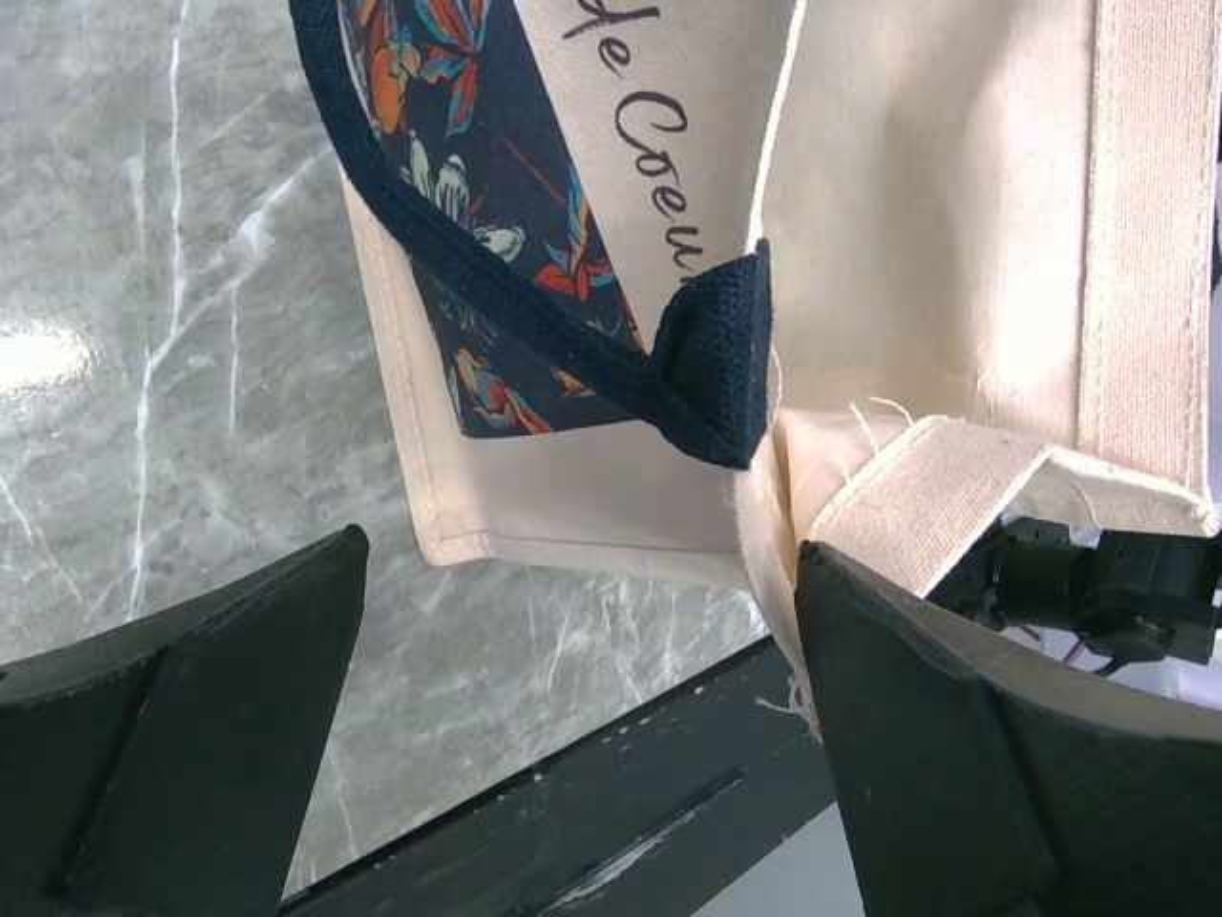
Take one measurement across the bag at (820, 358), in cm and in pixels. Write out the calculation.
Real size ~ 28.6 cm
Opposite edges: (380, 358), (1205, 358)
Size in pixels = 1205 - 380 = 825 px
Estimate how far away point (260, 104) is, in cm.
29.9
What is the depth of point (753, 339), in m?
0.126
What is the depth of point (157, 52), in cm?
27.9
